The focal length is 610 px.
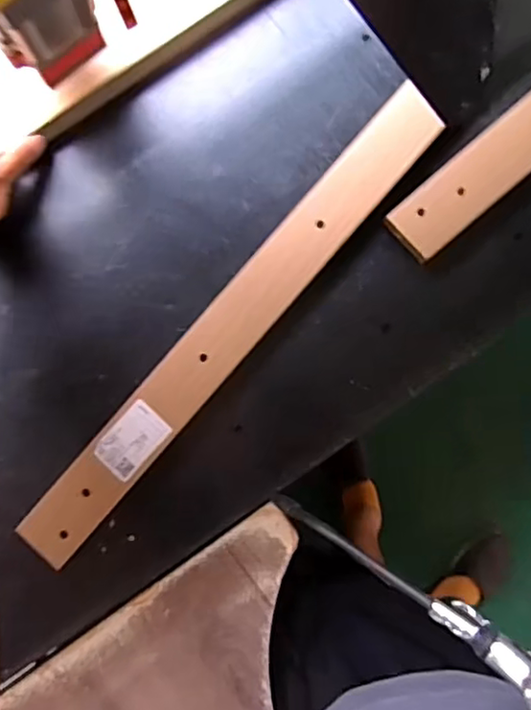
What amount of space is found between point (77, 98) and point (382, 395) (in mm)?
380

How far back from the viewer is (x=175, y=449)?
524 mm

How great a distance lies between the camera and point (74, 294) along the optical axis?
0.545 m

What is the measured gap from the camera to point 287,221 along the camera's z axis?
0.529 m

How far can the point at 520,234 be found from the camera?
53.9cm

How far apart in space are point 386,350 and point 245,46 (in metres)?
0.307

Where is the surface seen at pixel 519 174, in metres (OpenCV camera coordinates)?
(0.222, -0.159, 0.542)

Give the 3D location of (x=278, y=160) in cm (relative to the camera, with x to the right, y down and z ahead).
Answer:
(1.2, -17.7, 55.2)

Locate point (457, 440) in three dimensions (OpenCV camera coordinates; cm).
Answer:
(40.6, 18.0, 133.6)

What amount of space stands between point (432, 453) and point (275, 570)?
0.900 m

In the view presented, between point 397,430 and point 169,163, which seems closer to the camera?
point 169,163

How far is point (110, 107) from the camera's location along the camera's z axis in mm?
555

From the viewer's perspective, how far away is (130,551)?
0.533m

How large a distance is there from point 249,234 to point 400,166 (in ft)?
0.469

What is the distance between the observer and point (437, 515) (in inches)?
54.34

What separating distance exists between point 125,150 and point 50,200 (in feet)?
0.276

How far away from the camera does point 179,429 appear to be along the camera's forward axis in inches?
20.46

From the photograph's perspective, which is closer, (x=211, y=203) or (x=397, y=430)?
(x=211, y=203)

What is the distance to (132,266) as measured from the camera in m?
0.548

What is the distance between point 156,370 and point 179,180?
176mm

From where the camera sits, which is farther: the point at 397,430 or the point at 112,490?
the point at 397,430
